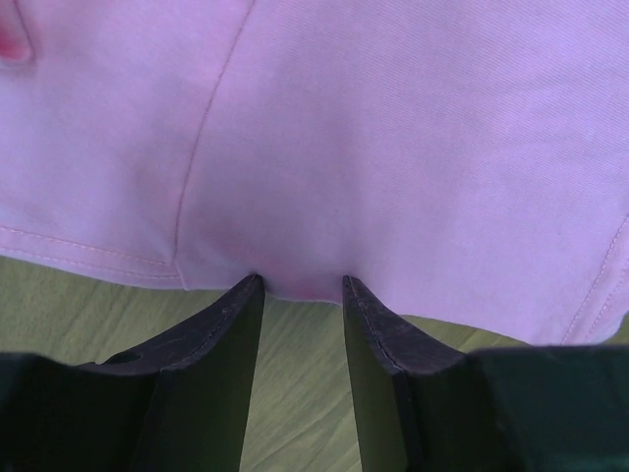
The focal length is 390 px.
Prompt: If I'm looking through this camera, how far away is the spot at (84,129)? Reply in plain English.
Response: The camera is separated from the spot at (84,129) by 11.7 cm.

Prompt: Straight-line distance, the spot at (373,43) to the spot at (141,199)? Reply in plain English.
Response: The spot at (373,43) and the spot at (141,199) sit about 9.0 cm from each other.

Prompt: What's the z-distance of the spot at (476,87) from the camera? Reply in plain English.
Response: Relative to the camera, the spot at (476,87) sits at a depth of 11.5 cm.

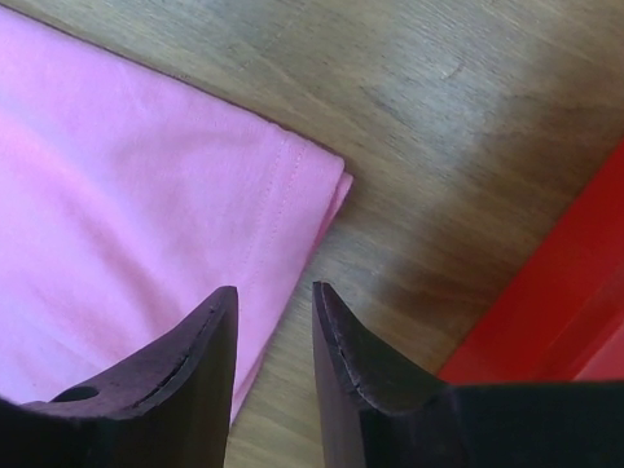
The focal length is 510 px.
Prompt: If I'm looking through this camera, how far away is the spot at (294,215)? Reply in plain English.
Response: The camera is separated from the spot at (294,215) by 17.0 cm.

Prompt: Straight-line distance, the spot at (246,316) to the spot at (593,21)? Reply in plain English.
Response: The spot at (246,316) and the spot at (593,21) sit about 15.1 cm from each other.

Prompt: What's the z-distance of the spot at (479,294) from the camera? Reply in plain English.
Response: Relative to the camera, the spot at (479,294) sits at a depth of 19.1 cm.

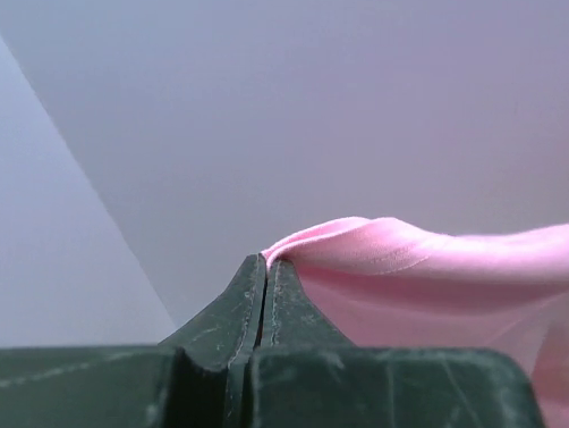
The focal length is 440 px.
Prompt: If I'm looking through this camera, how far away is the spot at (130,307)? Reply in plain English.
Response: The camera is separated from the spot at (130,307) by 68.0 cm.

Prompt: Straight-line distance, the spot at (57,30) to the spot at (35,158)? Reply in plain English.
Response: The spot at (57,30) and the spot at (35,158) sit about 15.8 cm from each other.

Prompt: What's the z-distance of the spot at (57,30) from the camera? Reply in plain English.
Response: Relative to the camera, the spot at (57,30) sits at a depth of 53.5 cm.

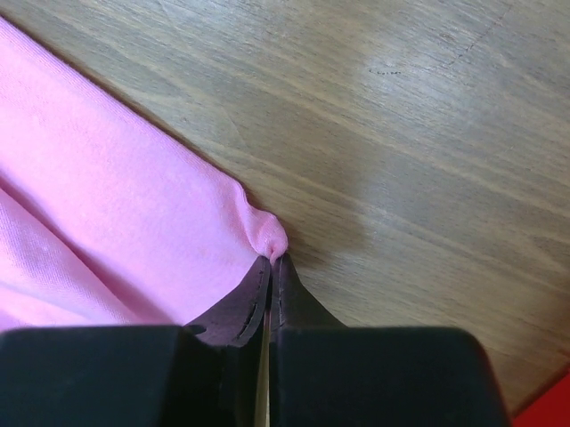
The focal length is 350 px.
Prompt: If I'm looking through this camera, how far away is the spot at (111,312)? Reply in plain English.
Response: The camera is separated from the spot at (111,312) by 16.4 cm.

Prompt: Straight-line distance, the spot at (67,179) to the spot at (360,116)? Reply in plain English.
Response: The spot at (67,179) and the spot at (360,116) sit about 11.7 cm from each other.

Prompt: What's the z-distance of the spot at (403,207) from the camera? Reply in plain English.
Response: Relative to the camera, the spot at (403,207) sits at a depth of 13.6 cm.

